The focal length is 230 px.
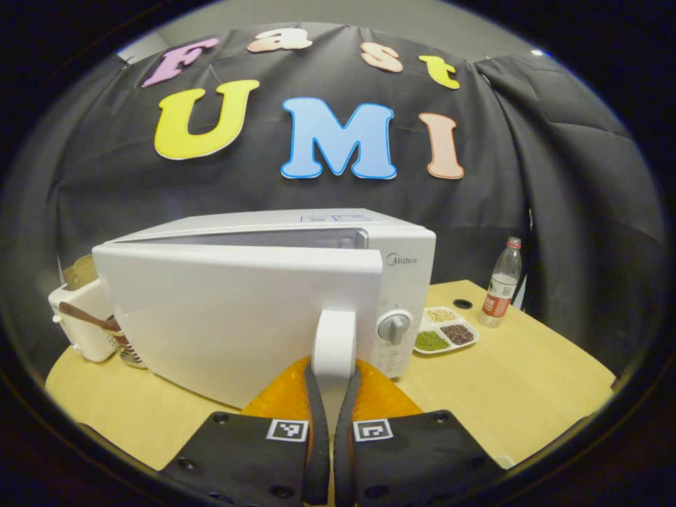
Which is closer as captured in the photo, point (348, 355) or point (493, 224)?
point (348, 355)

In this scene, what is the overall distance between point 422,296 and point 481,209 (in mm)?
736

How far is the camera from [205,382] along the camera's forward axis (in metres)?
0.207

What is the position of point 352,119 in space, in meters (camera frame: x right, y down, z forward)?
(0.049, -0.492, 0.606)

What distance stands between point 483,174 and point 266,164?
81.5 cm

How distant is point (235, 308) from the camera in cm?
15.8

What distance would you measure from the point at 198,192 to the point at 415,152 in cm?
72.6

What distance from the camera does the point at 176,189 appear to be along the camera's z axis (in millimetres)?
526

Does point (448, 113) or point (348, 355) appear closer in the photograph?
point (348, 355)

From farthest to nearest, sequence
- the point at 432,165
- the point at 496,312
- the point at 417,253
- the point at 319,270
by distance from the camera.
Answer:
the point at 432,165
the point at 496,312
the point at 417,253
the point at 319,270

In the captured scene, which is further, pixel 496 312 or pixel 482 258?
pixel 482 258

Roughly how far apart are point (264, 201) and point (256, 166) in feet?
0.410

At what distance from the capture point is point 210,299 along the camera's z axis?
0.157 m

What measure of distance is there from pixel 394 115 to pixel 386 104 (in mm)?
57

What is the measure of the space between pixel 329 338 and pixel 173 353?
0.220 m

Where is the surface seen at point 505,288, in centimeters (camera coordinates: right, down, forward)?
(37.4, 8.4, 39.3)

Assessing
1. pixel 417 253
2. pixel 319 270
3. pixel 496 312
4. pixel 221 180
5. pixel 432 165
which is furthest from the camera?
pixel 432 165

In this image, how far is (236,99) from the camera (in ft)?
1.613

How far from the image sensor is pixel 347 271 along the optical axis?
0.142 metres

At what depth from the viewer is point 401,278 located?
0.237 metres

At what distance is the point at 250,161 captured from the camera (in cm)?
57.7

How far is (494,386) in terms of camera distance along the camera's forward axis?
25.0 centimetres

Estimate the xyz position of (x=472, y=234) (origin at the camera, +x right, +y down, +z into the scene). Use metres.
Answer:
(0.531, -0.087, 0.771)
